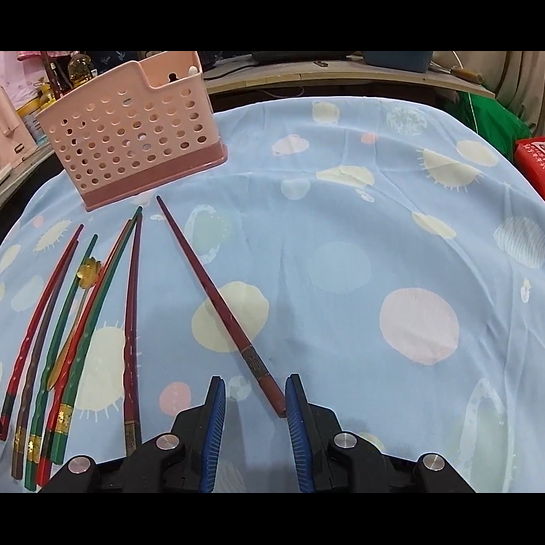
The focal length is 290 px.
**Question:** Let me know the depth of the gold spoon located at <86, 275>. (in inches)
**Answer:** 8.2

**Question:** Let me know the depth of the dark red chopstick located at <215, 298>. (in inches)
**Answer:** 7.0

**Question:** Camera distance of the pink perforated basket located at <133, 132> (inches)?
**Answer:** 10.1

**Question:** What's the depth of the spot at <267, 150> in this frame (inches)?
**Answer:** 12.1

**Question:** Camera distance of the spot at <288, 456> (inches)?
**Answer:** 4.4

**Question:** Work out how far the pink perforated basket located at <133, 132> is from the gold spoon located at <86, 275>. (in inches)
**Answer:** 6.2

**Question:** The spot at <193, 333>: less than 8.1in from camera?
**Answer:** Yes.

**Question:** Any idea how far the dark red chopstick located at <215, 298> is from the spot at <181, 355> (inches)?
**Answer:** 1.6

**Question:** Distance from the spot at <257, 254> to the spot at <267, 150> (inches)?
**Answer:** 6.4

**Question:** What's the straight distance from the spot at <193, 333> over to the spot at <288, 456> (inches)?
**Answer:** 3.5

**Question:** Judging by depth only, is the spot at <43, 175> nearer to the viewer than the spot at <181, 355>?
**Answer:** No.

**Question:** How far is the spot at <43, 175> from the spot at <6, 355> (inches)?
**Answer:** 22.6

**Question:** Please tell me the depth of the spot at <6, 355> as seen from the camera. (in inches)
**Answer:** 7.0

